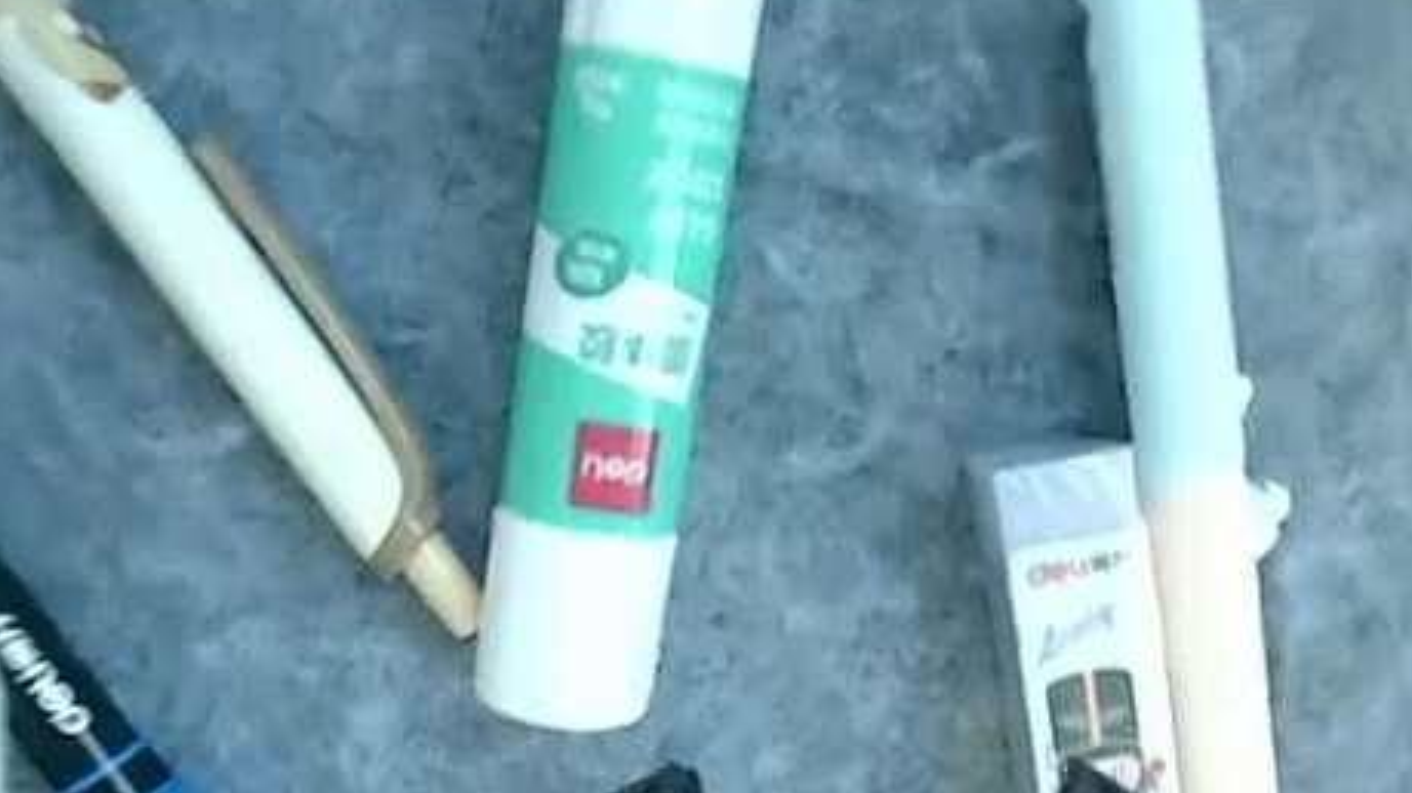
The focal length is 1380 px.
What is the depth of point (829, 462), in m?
0.16
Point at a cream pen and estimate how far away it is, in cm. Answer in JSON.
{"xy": [158, 182], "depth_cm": 14.3}
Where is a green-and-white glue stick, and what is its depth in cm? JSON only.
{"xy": [622, 318], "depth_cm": 13.8}
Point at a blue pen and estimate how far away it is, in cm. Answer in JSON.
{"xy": [47, 702], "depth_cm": 15.4}
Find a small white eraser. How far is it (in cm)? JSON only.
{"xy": [1078, 631], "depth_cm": 15.1}
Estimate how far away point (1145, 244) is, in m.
0.15
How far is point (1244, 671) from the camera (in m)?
0.16
